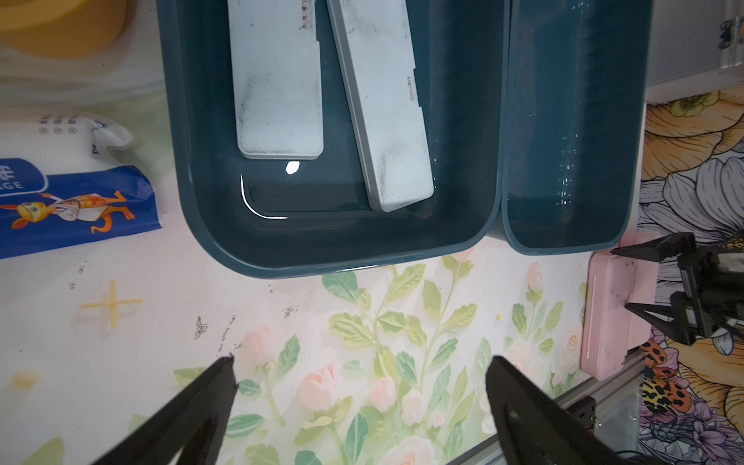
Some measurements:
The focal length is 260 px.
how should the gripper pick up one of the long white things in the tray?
close the jaws across its narrow width and lift it straight up so it clears the tray's sides.
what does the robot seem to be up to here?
it seems to be moving items into or out of a dark teal tray on a table.
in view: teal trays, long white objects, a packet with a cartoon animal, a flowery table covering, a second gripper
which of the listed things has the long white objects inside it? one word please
trays
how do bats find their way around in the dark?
many bats make high-pitched sounds and listen for the echoes.
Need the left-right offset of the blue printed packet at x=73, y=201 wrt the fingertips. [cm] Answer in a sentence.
Laterally, the blue printed packet at x=73, y=201 lies away from the gripper tips by 17.7 cm to the left.
